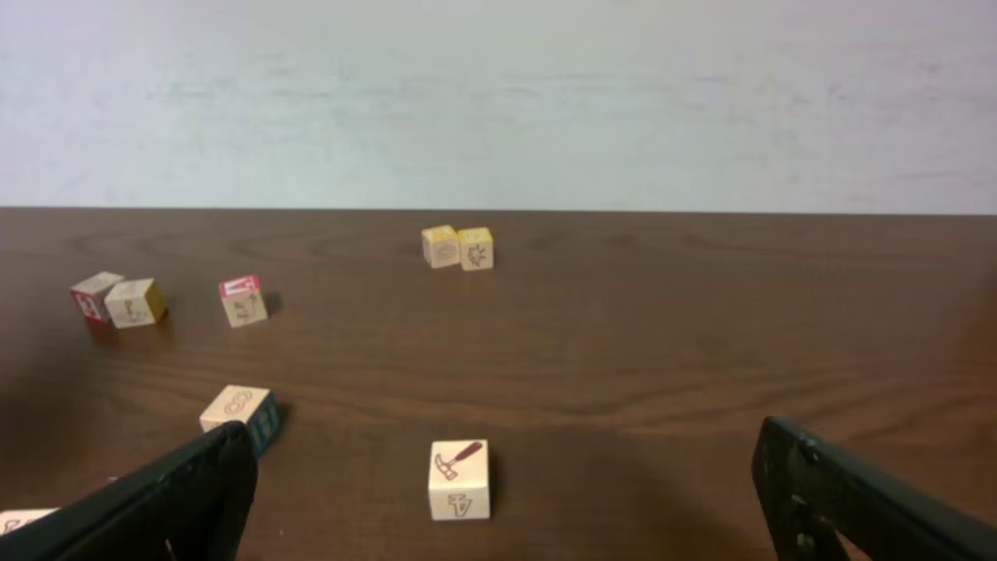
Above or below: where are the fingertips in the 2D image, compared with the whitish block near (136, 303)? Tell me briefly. The fingertips appear below the whitish block near (136, 303) in the 2D image.
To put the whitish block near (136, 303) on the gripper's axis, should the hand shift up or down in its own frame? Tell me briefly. You'd move down.
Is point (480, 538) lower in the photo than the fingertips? Yes.
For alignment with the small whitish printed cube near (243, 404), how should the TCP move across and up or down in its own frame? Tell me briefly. Shift 0.148 m left and 0.119 m down.
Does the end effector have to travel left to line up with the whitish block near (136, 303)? Yes
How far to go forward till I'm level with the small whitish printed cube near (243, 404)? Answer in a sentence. Only counting the approach direction, the small whitish printed cube near (243, 404) is forward of the fingertip plane by 0.166 m.
